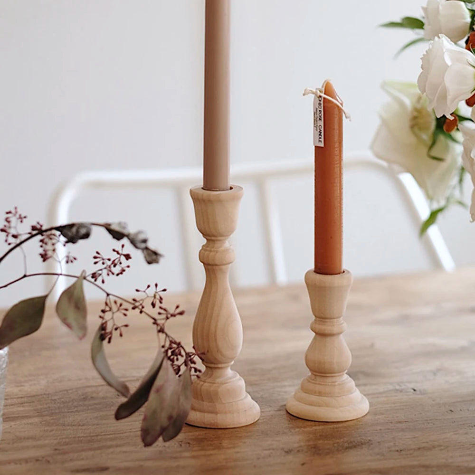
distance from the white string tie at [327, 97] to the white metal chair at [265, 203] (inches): 27
